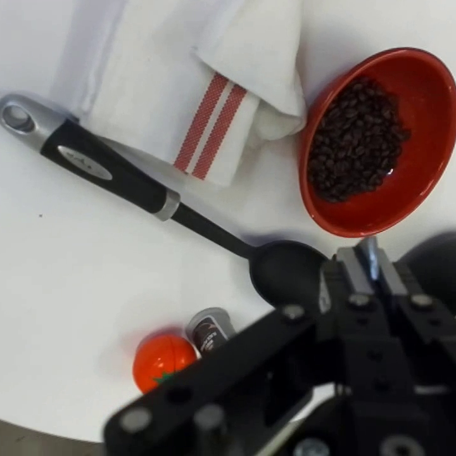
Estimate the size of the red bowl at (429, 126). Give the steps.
Real size ≈ 16.1 cm
Edges: (344, 237), (410, 48)
Size in the image = √((410 - 344)² + (237 - 48)²) = 200 px
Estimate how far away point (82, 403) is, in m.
0.443
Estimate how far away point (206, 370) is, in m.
0.098
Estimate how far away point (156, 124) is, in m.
0.325
